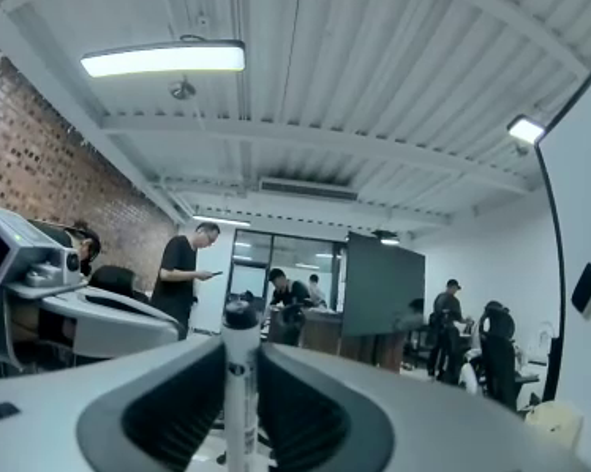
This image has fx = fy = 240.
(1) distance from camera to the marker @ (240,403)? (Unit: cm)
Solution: 10
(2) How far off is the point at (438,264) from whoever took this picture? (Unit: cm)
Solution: 471
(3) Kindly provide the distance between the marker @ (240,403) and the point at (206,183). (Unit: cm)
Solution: 406
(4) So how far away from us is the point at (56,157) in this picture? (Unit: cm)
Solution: 148
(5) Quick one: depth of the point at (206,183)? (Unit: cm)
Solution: 376
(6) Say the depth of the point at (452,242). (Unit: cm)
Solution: 448
